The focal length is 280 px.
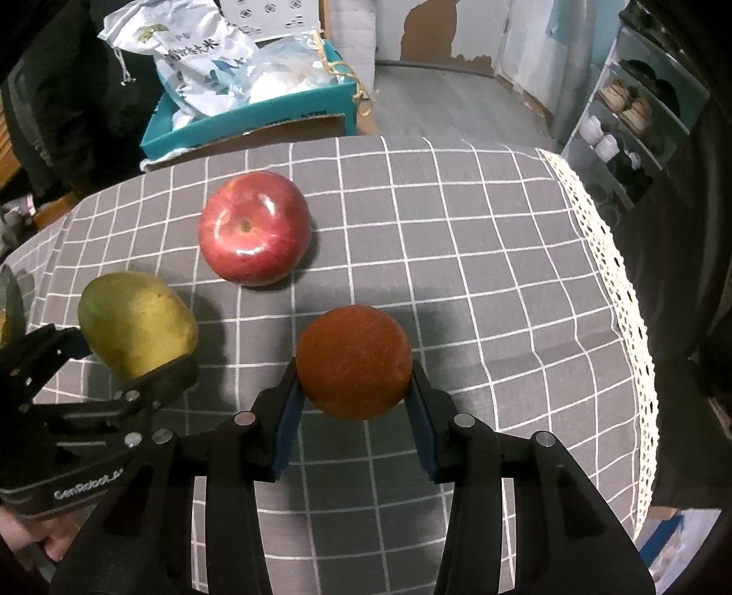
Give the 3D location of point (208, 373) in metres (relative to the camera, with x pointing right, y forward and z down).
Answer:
(-0.101, 0.172, 0.054)

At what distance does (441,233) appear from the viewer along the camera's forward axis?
0.208 m

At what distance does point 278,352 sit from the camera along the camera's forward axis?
0.180 metres

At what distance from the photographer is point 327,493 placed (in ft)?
0.456

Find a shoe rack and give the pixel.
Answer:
[632, 115]

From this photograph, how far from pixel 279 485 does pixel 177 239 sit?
210 millimetres

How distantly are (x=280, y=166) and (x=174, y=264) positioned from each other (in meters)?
0.122

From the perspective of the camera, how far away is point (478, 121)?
2.954 ft

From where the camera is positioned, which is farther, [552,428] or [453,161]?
[453,161]

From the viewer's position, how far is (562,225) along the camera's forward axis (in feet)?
0.640

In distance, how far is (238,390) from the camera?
0.169 meters

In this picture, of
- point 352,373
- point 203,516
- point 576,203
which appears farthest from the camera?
point 576,203

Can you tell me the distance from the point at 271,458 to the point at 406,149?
239 mm

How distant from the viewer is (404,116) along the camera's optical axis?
89.0 cm

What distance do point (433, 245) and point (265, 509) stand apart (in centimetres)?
21.8

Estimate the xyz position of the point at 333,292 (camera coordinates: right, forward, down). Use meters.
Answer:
(-0.014, 0.196, -0.003)

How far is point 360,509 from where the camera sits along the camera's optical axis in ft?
0.439

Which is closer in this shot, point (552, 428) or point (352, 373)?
point (352, 373)
